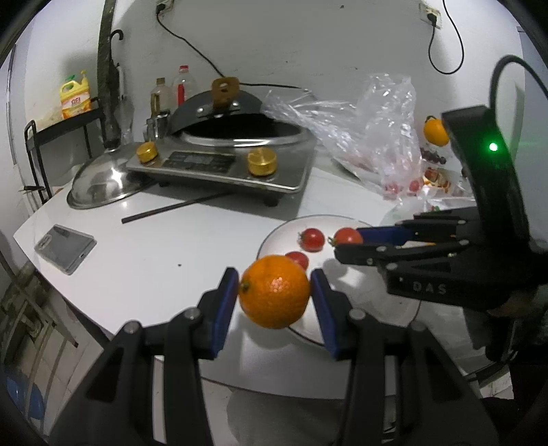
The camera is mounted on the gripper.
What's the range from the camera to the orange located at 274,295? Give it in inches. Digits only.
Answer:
4.2
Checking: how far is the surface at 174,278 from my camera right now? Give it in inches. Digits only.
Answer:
8.3
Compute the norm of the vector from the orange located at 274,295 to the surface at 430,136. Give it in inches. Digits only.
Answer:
26.9
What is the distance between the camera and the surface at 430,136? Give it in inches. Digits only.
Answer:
18.8
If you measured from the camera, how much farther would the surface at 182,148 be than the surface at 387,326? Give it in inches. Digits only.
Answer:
10.5
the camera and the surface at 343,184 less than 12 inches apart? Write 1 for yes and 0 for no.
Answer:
0
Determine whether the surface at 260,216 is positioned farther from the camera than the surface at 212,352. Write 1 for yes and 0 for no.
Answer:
1
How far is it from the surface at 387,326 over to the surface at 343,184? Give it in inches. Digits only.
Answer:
15.6
